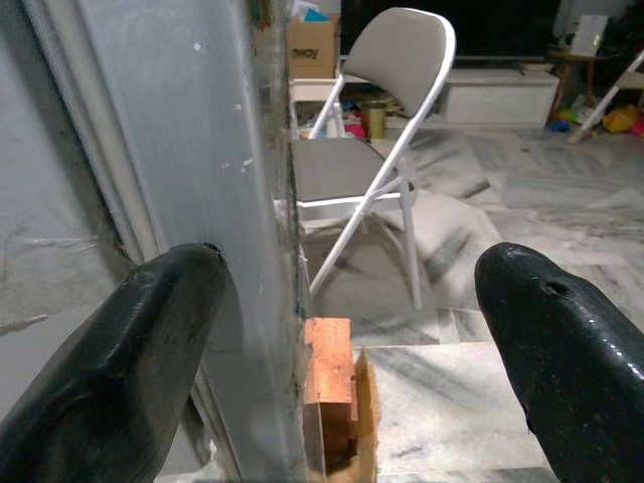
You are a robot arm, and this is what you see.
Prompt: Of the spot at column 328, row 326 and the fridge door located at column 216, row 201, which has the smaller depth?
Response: the fridge door located at column 216, row 201

